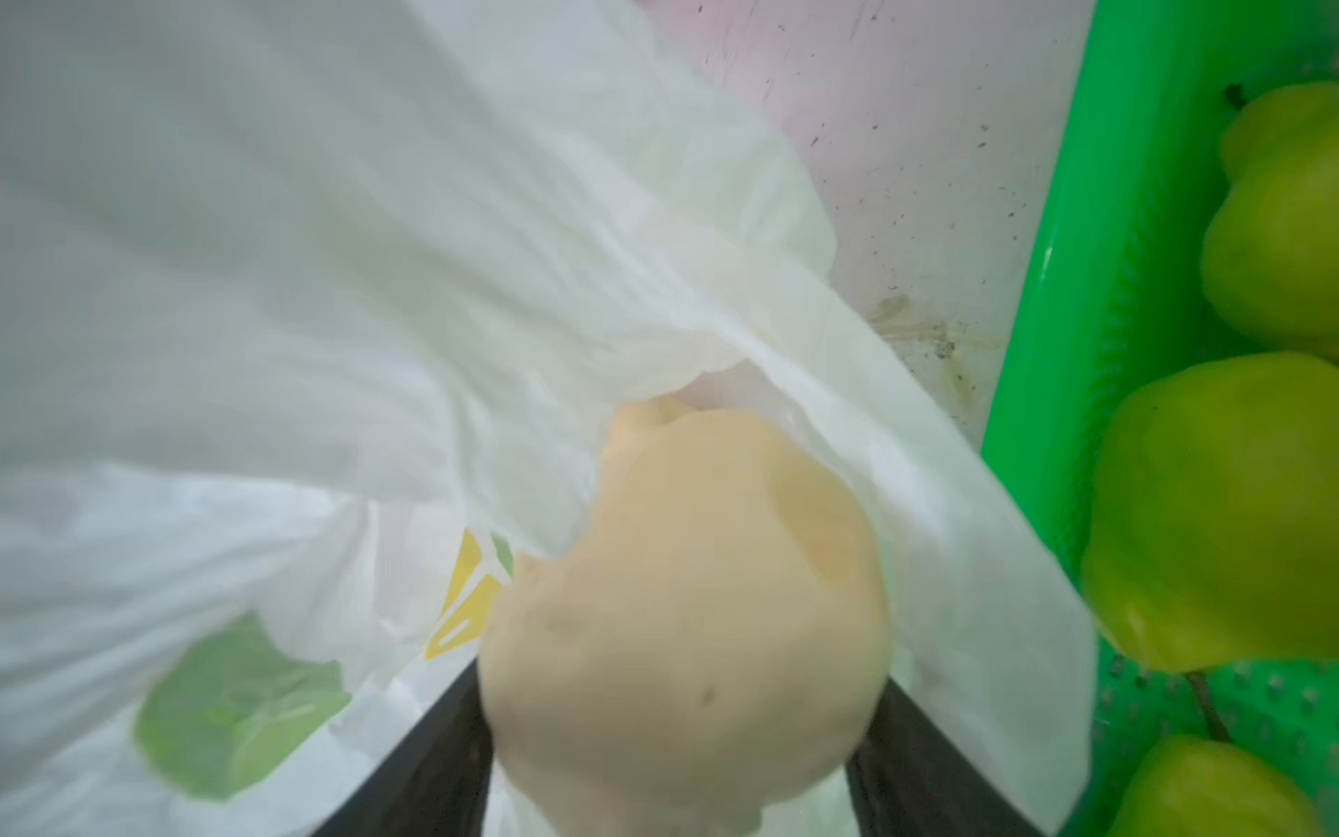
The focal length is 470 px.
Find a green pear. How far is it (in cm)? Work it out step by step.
Position in the image: (1211, 559)
Edge pixels: (1209, 363), (1209, 666)
Span in the image = 666 - 363 = 303 px
Real span ≈ 7.9 cm
Distance = focal length · real span / span in the image = 470 · 7.9 / 303 = 12.3 cm
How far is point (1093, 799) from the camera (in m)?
0.160
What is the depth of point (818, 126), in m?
0.258
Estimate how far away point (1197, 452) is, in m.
0.115
